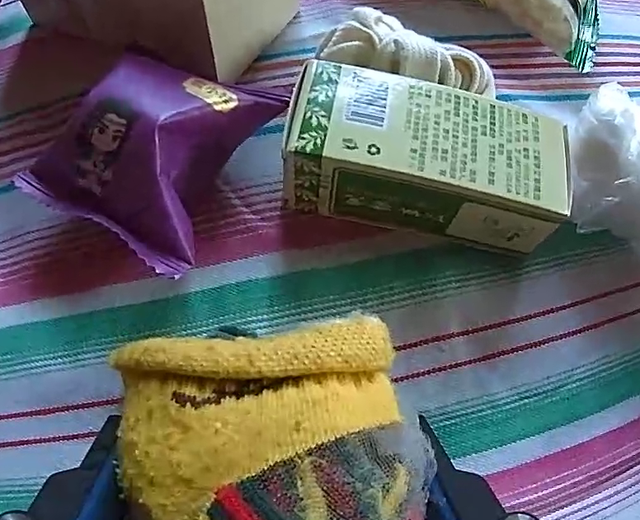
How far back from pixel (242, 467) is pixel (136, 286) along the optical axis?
5.0cm

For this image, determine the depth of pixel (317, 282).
13.4cm

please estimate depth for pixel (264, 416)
8.5cm

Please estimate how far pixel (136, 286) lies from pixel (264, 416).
6.3cm

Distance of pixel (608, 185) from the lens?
12.1cm

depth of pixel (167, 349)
9.3cm

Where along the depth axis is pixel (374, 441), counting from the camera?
8.4cm

